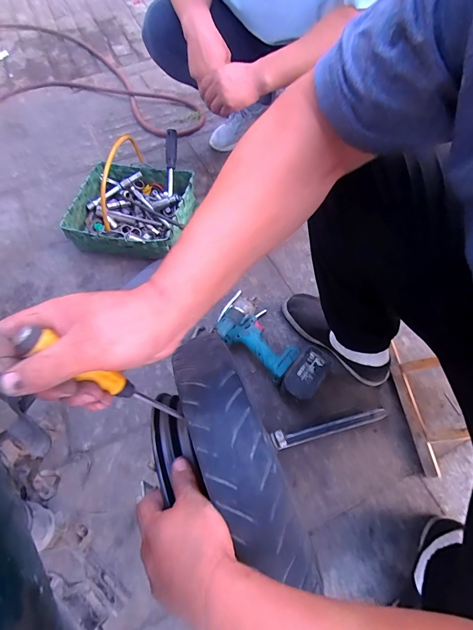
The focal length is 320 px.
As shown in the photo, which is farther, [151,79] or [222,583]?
[151,79]

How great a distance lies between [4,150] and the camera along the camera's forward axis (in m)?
1.142

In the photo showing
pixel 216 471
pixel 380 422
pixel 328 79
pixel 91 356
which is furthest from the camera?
pixel 380 422

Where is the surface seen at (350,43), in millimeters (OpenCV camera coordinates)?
(90, -215, 253)

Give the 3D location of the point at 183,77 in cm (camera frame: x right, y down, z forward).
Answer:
(-15.8, -70.5, 93.0)

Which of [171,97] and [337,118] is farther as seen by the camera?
[171,97]

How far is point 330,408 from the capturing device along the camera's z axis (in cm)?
69.8

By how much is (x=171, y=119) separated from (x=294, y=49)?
0.757 metres

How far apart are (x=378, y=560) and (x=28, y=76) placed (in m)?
2.186

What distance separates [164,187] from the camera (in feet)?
3.286

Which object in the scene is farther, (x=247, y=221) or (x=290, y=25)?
(x=290, y=25)

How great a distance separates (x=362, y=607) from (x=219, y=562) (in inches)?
3.93

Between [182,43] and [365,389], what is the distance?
99.3cm

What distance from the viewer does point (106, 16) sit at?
5.913ft

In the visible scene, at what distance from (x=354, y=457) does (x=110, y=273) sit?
2.441ft

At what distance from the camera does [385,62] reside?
9.01 inches

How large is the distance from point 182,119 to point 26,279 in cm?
87.6

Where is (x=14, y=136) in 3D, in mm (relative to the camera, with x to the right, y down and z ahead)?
(-862, -692, 1194)

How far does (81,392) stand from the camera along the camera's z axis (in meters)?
0.252

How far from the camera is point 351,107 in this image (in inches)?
10.24

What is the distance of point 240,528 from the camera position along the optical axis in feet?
0.977

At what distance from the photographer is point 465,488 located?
627 millimetres

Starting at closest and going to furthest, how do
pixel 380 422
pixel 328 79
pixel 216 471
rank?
pixel 328 79
pixel 216 471
pixel 380 422
